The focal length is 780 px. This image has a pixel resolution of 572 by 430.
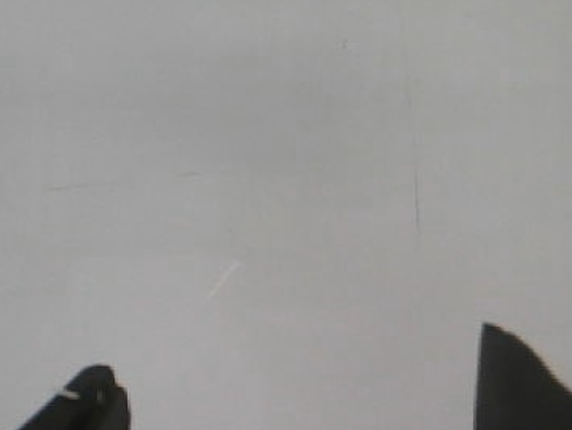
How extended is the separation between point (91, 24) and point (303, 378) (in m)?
0.21

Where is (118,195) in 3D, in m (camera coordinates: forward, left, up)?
(0.386, 0.082, 0.010)

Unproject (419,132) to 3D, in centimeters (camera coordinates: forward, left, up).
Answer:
(36.8, -6.3, 3.9)

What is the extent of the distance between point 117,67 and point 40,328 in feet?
0.49

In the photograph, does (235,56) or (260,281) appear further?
(260,281)

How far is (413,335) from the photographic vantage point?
413mm

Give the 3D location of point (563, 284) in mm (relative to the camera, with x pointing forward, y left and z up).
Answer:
(397, -140, -35)

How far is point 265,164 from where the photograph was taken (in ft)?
1.24

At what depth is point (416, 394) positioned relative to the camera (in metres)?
0.43

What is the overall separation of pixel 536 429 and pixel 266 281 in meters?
0.31

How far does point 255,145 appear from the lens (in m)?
0.37

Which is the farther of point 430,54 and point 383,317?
point 383,317

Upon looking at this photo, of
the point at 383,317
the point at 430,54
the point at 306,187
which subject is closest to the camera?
the point at 430,54

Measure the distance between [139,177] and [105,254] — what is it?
4.7cm

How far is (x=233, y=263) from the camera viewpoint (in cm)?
39.9

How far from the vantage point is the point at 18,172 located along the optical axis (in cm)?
38.3

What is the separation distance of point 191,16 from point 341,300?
0.16 m

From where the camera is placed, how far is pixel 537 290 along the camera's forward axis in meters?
0.40

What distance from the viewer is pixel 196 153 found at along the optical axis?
0.38 metres

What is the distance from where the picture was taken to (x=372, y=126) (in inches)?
14.45

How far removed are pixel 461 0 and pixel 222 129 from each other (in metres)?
0.12

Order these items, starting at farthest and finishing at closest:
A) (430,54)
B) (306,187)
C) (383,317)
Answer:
(383,317) > (306,187) > (430,54)

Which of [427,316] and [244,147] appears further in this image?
[427,316]
